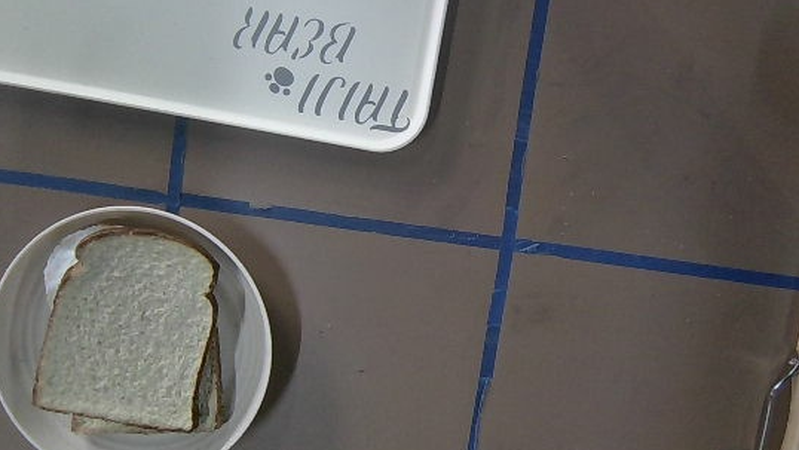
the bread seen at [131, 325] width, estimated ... 10 centimetres
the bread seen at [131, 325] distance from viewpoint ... 47 centimetres
